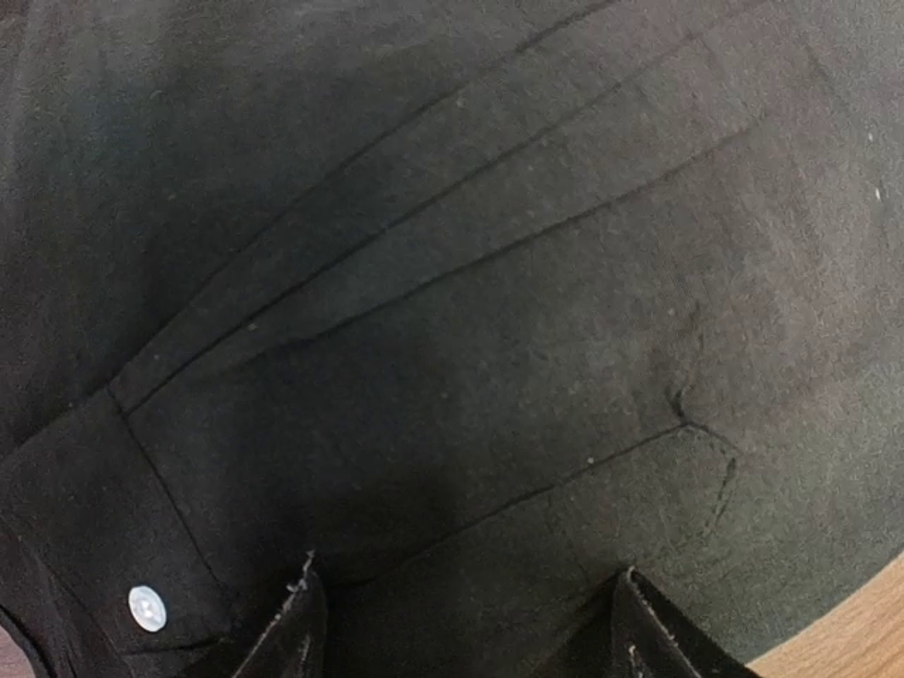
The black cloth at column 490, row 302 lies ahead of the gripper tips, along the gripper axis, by one inch.
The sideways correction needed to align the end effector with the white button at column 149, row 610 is three inches left.
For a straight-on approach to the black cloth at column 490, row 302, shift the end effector zero inches right and two inches up.
